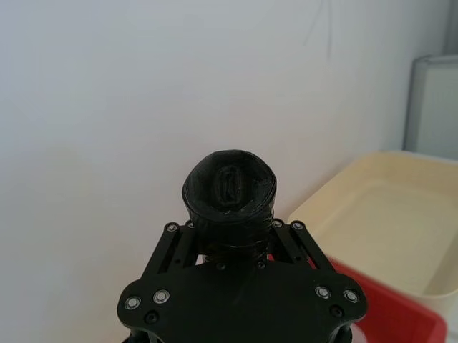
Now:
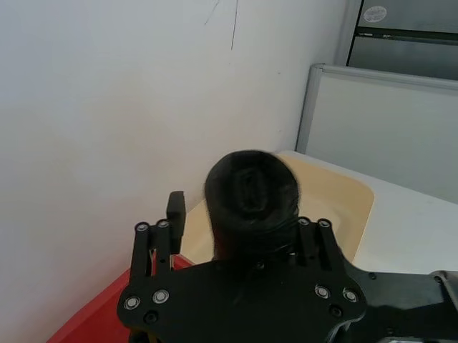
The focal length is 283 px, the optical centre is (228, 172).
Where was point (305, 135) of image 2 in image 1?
[414, 133]
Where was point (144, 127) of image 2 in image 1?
[260, 133]
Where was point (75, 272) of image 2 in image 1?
hidden
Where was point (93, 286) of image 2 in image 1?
hidden
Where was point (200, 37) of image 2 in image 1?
[301, 54]
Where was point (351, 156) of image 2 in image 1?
out of view
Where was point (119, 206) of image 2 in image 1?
hidden
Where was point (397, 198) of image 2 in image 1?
out of view
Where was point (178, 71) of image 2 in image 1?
[285, 85]
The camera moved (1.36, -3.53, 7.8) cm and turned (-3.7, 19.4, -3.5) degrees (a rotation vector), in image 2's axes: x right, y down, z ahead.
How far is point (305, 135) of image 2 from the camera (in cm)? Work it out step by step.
Same point in image 1: (414, 133)
Lens distortion: small
Without the rotation = (414, 133) rotated by (3.7, -19.4, 3.5) degrees = (301, 128)
Parallax in y = 128 - 135 = -7 px, too small to triangulate
Depth: about 92.6 cm
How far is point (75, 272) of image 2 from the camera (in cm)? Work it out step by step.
Same point in image 1: hidden, so can't triangulate
Depth: about 35.4 cm
